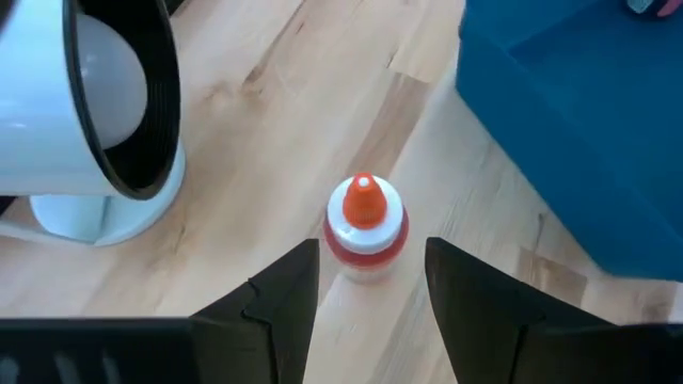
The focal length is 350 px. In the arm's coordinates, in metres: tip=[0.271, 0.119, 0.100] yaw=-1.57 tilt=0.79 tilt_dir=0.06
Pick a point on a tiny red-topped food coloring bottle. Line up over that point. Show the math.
Tiny red-topped food coloring bottle: pixel (364, 226)
Where the gripper would land: (374, 272)
Error right in the picture ≈ -0.004 m
Error up in the picture ≈ 0.011 m
Picture right, in the arm's axes = (cos(yaw), sin(yaw)) = (cos(-1.57), sin(-1.57)) = (0.001, -1.000)
Picture up, in the arm's axes = (-sin(yaw), cos(yaw)) = (1.000, 0.001)
Move = error right × picture right + error up × picture up = -0.004 × (0.001, -1.000) + 0.011 × (1.000, 0.001) = (0.011, 0.004) m
Target = tip + move = (0.271, 0.119) + (0.011, 0.004) = (0.282, 0.123) m
Distance to move = √(0.011² + 0.004²) = 0.012 m
Lined up already (within 0.02 m)? 0.012 < 0.02, so yes
